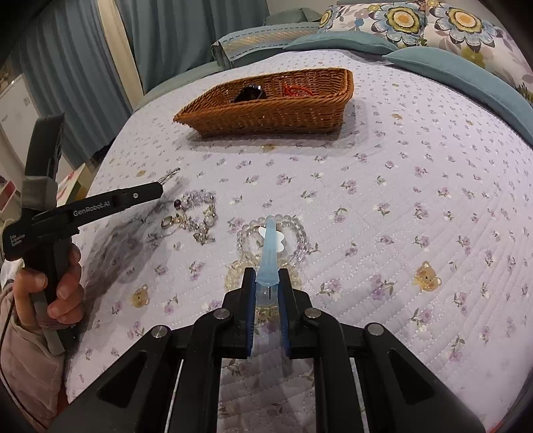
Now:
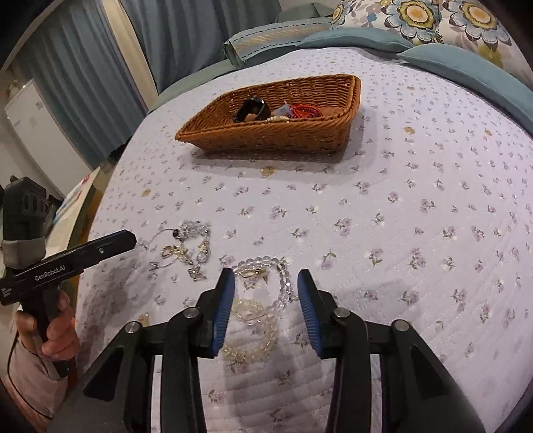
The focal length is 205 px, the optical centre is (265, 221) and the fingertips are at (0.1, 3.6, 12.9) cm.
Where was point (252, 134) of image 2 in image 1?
[254, 113]
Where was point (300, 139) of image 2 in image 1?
[299, 118]
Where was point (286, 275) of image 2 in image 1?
[301, 228]
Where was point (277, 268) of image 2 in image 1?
[291, 225]
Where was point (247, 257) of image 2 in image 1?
[257, 217]
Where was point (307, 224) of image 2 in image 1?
[314, 187]
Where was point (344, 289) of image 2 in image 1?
[360, 237]
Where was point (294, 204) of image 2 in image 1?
[299, 172]
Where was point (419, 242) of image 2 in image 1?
[419, 198]
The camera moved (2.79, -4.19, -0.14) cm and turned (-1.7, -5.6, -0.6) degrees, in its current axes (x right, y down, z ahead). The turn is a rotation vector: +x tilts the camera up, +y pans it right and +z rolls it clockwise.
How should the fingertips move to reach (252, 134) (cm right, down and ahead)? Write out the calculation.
In image 1: (254, 113)
Lens distortion: too large to triangulate
Depth ≈ 24.1 cm
Right of the camera ≈ -1.7 cm
Down from the camera ≈ -11.0 cm
From the fingertips = (right, down, depth) - fingertips = (-1.7, -11.0, 24.1) - (0.1, 3.6, 12.9) = (-1.8, -14.6, 11.2) cm
Would closing now pinch that exact spot? no
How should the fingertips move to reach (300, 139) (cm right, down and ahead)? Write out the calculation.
In image 1: (299, 118)
Lens distortion: too large to triangulate
Depth ≈ 22.8 cm
Right of the camera ≈ 4.2 cm
Down from the camera ≈ -9.8 cm
From the fingertips = (right, down, depth) - fingertips = (4.2, -9.8, 22.8) - (0.1, 3.6, 12.9) = (4.1, -13.4, 9.9) cm
Would closing now pinch that exact spot? no
